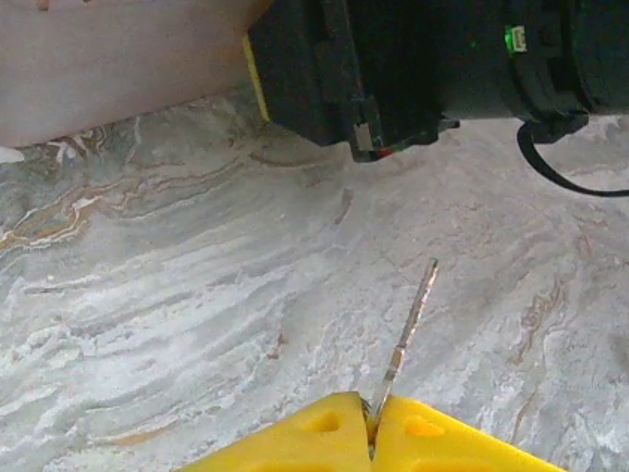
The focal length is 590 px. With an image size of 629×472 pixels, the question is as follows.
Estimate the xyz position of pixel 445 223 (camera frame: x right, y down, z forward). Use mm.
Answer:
(71, -7, 312)

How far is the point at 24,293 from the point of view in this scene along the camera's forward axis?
20.1 centimetres

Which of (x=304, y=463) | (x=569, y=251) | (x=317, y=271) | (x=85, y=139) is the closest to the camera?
(x=304, y=463)

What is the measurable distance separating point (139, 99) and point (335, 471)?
19.8 cm

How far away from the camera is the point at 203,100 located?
0.898 feet

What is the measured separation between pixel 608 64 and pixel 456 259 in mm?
167

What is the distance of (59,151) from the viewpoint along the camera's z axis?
9.04 inches

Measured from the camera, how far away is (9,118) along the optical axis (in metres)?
0.203

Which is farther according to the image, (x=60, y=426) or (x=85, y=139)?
(x=85, y=139)

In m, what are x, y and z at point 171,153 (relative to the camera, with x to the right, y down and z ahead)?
(-0.060, -0.035, 0.253)

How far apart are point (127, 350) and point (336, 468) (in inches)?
6.03

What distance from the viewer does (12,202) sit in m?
0.213

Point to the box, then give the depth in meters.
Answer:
(102, 3), 0.167 meters

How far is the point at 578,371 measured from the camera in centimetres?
30.6

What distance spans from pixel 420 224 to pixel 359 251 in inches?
1.79

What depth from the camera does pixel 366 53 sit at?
0.179 meters

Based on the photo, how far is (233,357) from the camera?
22.4cm

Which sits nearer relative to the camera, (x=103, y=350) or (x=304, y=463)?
(x=304, y=463)
